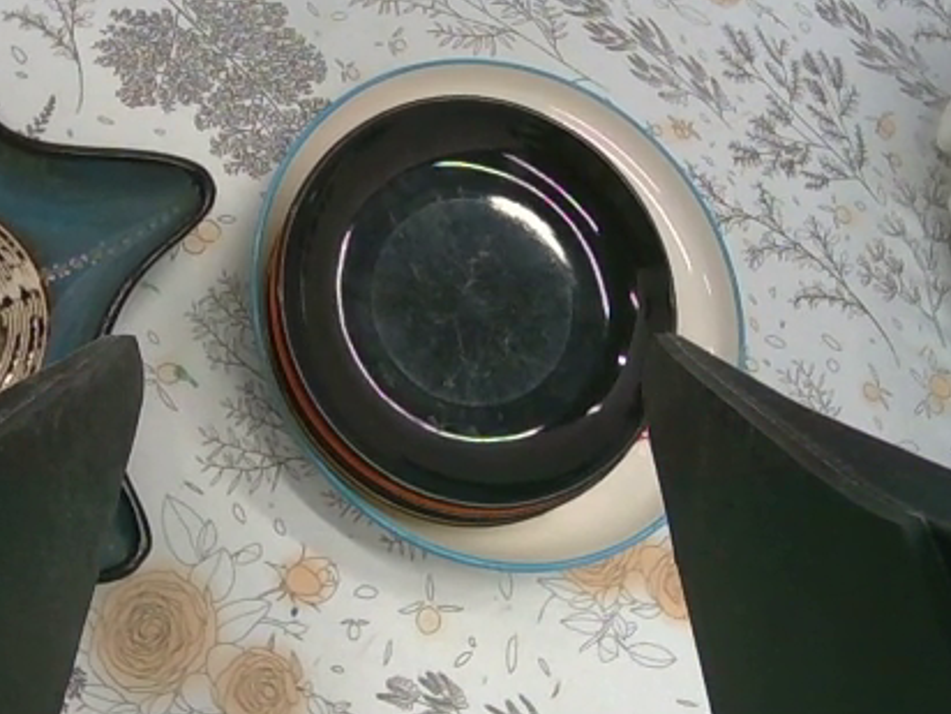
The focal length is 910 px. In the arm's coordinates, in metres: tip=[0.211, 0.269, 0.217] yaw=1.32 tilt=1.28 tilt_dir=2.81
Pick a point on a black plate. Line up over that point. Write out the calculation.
Black plate: pixel (476, 287)
Going straight down, the gripper lands at: (250, 499)
Offset right in the picture ≈ 0.074 m
Offset up in the picture ≈ 0.074 m
Picture right, in the arm's axes = (cos(yaw), sin(yaw)) = (cos(1.32), sin(1.32)) = (0.248, 0.969)
Picture up, in the arm's axes = (-sin(yaw), cos(yaw)) = (-0.969, 0.248)
Move = offset right * picture right + offset up * picture up = 0.074 * (0.248, 0.969) + 0.074 * (-0.969, 0.248) = (-0.053, 0.090) m
New position = tip + move = (0.211, 0.269) + (-0.053, 0.090) = (0.158, 0.359) m
Length of the move = sqrt((-0.053)^2 + 0.090^2) = 0.104 m
Already lined up (within 0.02 m)? 0.104 >= 0.02, so no
